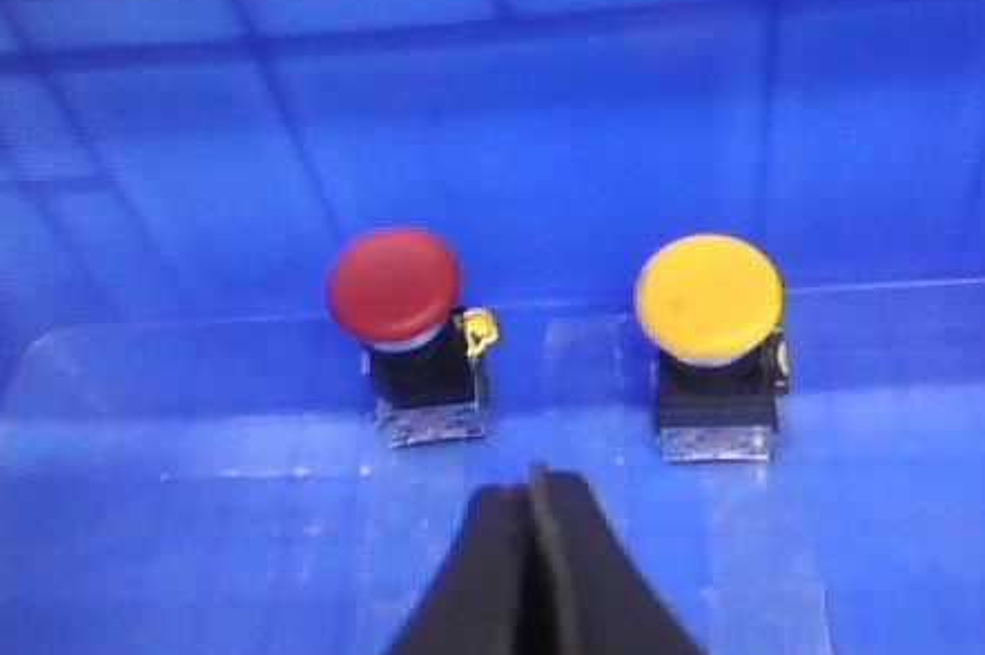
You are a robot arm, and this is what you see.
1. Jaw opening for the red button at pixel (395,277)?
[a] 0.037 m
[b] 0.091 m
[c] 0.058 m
a
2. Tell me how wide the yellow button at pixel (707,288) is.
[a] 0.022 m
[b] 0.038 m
b
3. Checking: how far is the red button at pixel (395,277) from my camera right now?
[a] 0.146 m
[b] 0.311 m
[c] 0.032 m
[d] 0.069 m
b
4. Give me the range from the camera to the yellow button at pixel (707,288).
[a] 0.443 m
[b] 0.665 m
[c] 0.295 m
c
